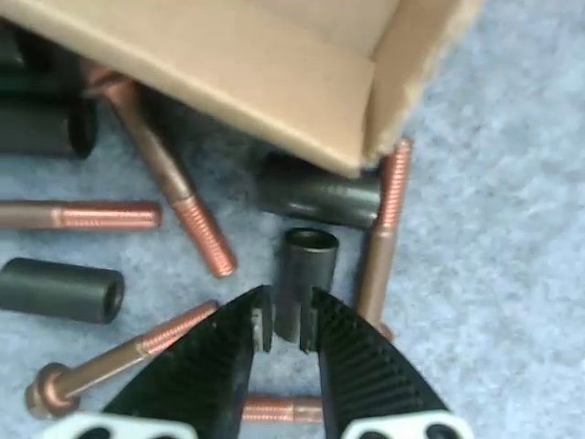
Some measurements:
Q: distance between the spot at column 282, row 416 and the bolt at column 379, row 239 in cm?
7.8 cm
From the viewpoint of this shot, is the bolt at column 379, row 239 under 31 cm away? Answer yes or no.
yes
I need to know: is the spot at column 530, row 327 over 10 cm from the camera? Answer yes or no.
yes
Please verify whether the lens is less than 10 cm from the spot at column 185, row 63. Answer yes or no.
yes
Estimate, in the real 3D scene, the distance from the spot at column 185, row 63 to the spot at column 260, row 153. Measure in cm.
5.7 cm
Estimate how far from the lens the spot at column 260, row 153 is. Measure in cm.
12.8 cm
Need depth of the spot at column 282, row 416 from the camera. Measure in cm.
15.3 cm
